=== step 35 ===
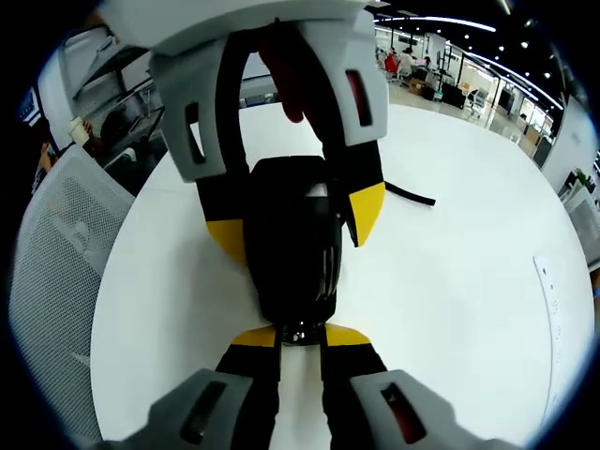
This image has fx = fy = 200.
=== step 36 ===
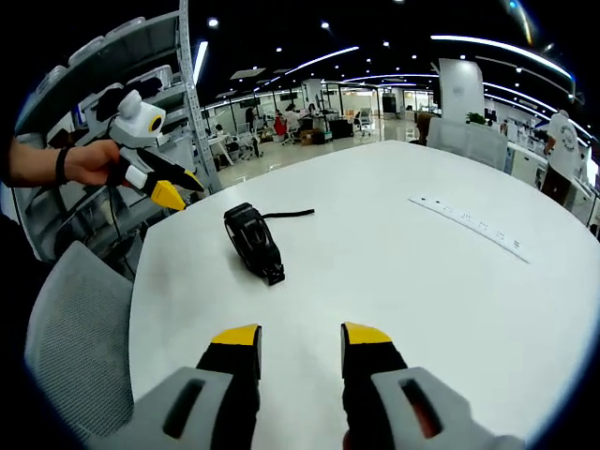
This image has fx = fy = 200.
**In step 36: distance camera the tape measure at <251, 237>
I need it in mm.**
Seen from the camera, the tape measure at <251, 237> lies at a depth of 240 millimetres.

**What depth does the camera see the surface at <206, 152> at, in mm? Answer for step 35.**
The surface at <206, 152> sits 75 millimetres from the camera.

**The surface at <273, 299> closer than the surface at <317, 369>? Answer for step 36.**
No.

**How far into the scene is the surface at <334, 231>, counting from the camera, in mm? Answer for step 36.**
The surface at <334, 231> has a depth from the camera of 328 millimetres.

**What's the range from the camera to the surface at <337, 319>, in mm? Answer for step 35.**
The camera is separated from the surface at <337, 319> by 129 millimetres.

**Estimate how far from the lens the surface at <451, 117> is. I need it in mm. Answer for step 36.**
Judging by eye, the surface at <451, 117> is 3268 millimetres from the camera.

